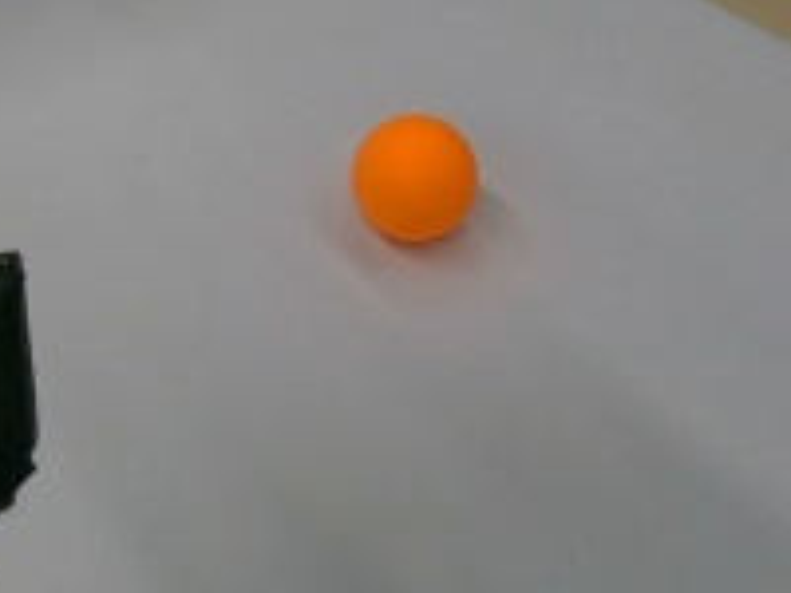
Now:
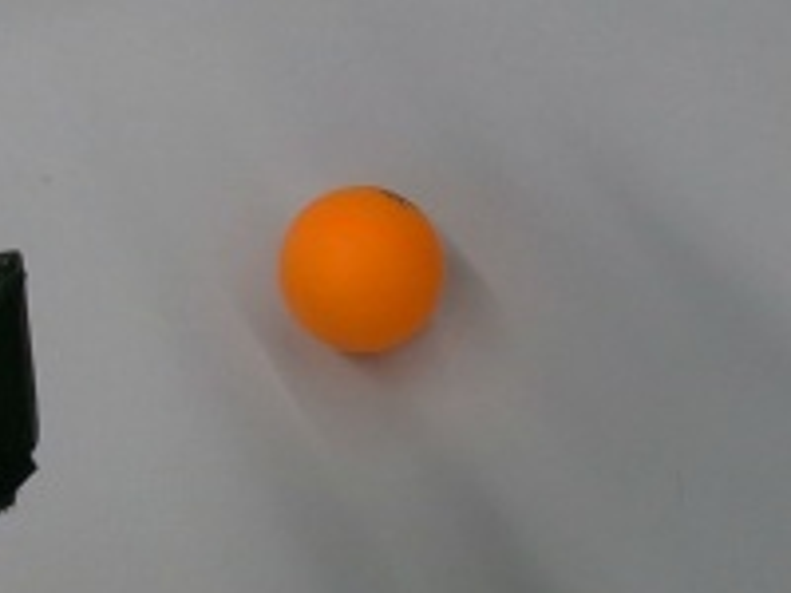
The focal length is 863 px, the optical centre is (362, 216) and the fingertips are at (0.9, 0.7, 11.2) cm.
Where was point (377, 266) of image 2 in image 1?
[430, 166]
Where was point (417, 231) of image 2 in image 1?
[458, 144]
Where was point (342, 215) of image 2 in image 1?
[400, 130]
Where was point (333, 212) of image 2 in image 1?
[393, 129]
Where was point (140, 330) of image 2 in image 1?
[235, 250]
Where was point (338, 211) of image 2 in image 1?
[396, 128]
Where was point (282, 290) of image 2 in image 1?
[354, 193]
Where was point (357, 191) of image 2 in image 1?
[408, 118]
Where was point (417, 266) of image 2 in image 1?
[459, 170]
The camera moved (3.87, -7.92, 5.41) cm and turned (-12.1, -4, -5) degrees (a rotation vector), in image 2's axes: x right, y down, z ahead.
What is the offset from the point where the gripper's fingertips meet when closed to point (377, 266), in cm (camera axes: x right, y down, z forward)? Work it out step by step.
Same point in image 1: (430, 166)
Lens distortion: small
Corrected for the turn = (430, 166) rotated by (12.1, 4, 5) degrees = (507, -14)
Shift in y = -14 - 266 = -280 px
Pixels from centre = -14 - 216 = -230 px
Depth = (focal length · move down - pixels from centre · move ahead) / shift = (863 · (-7.92) - (-230) · 5.41) / (-280) = (-6834.96 - (-1244.3)) / (-280) = -5590.66 / (-280) = 20.0 cm
Right of the camera = (x - centre x) · depth / focal length = (377 - 362) · 20.0 / 863 = 0.3 cm
Down from the camera = (y - centre y) · depth / focal length = (266 - 216) · 20.0 / 863 = 1.2 cm
Offset = (right, down, depth) - fingertips = (0.3, 1.2, 20.0) - (0.9, 0.7, 11.2) = (-0.6, 0.5, 8.8) cm
Would the fingertips close on that exact spot? no
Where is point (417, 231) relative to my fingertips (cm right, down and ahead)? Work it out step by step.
Same point in image 1: (458, 144)
Lens distortion: small
Corrected for the turn = (458, 144) rotated by (12.1, 4, 5) degrees = (539, -35)
Shift in y = -35 - 231 = -266 px
Pixels from centre = -35 - 216 = -251 px
Depth = (focal length · move down - pixels from centre · move ahead) / shift = (863 · (-7.92) - (-251) · 5.41) / (-266) = (-6834.96 - (-1357.91)) / (-266) = -5477.05 / (-266) = 20.6 cm
Right of the camera = (x - centre x) · depth / focal length = (417 - 362) · 20.6 / 863 = 1.3 cm
Down from the camera = (y - centre y) · depth / focal length = (231 - 216) · 20.6 / 863 = 0.4 cm
Offset = (right, down, depth) - fingertips = (1.3, 0.4, 20.6) - (0.9, 0.7, 11.2) = (0.4, -0.3, 9.4) cm
Would the fingertips close on that exact spot? no
